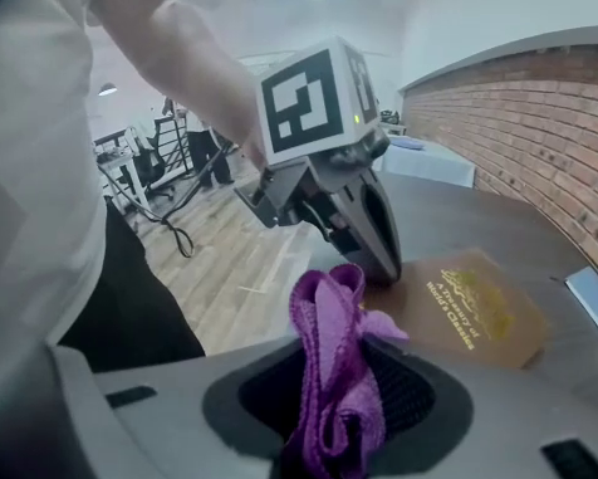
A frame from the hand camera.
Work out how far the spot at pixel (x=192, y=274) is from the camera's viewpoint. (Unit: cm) 128.9 cm
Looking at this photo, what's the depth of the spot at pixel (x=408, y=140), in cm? 108.8 cm
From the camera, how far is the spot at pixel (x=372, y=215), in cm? 18.2 cm
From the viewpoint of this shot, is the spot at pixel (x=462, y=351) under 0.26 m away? yes
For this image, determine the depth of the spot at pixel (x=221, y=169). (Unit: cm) 258.9 cm
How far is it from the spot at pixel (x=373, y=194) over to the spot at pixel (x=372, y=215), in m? 0.024 m
